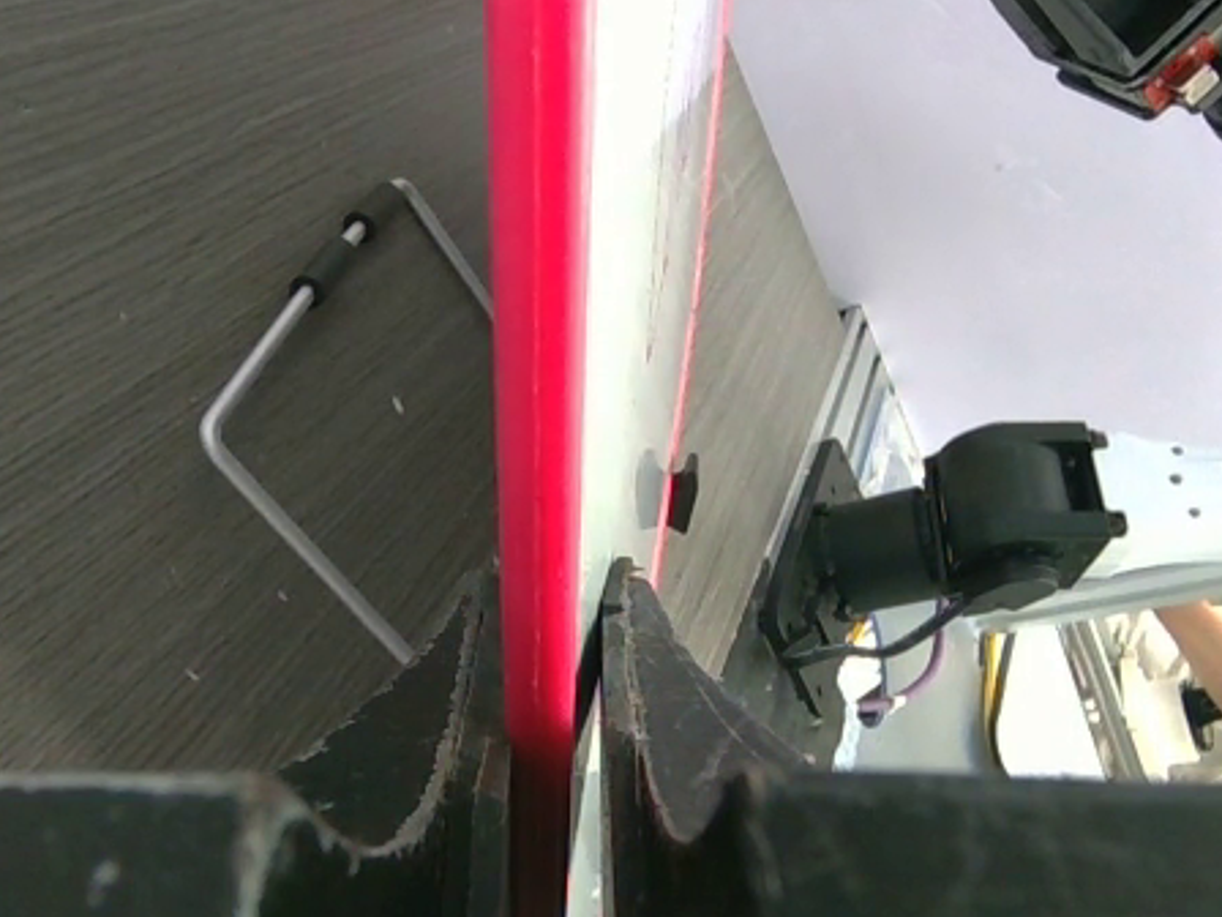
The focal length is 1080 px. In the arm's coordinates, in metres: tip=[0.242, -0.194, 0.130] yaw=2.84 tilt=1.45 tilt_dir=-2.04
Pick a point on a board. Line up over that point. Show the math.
Board: pixel (604, 6)
Where the gripper would land: (58, 723)
Offset right in the image ≈ -0.074 m (measured parallel to the ground, though from here the point appears right of the landing spot)
Offset up in the image ≈ 0.002 m
Image right, in the arm's axes = (cos(yaw), sin(yaw)) = (cos(2.84), sin(2.84)) = (-0.955, 0.297)
Image up, in the arm's axes = (-sin(yaw), cos(yaw)) = (-0.297, -0.955)
Move = offset right · image right + offset up · image up = -0.074 · (-0.955, 0.297) + 0.002 · (-0.297, -0.955) = (0.070, -0.024) m
Target = tip + move = (0.242, -0.194) + (0.070, -0.024) = (0.312, -0.218) m
Distance to move = √(0.070² + (-0.024)²) = 0.074 m
Already lined up (within 0.02 m)? 0.074 ≥ 0.02, so no
